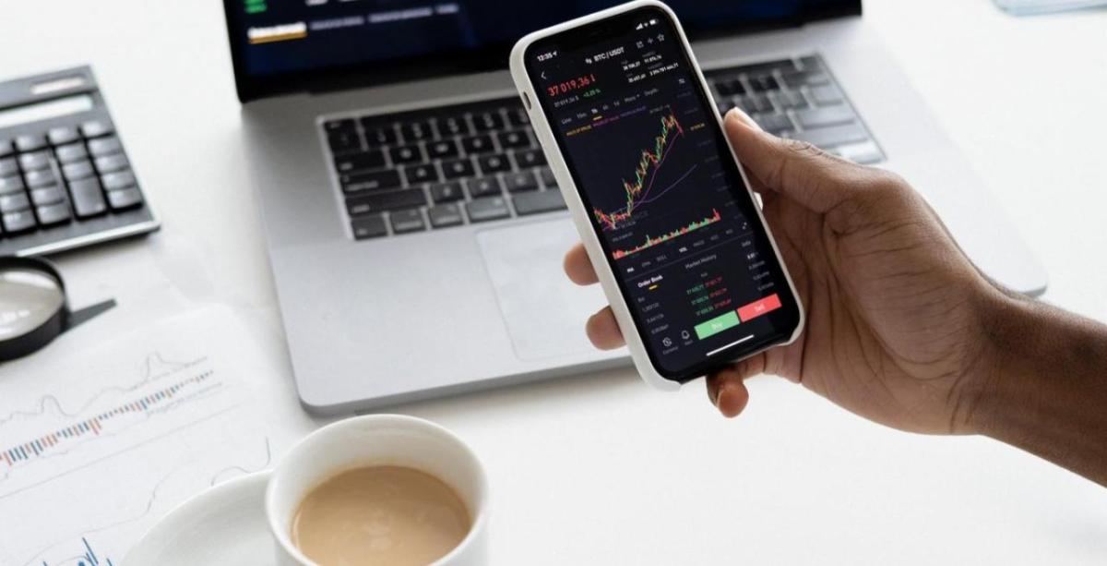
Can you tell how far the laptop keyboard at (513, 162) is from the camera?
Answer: ~38.1in.
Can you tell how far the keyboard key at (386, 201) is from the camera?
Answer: ~37.1in.
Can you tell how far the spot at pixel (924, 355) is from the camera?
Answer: ~33.5in.
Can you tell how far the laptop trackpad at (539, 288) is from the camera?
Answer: ~35.8in.
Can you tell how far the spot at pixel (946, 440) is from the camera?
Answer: ~34.1in.
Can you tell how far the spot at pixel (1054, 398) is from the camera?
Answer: ~32.6in.
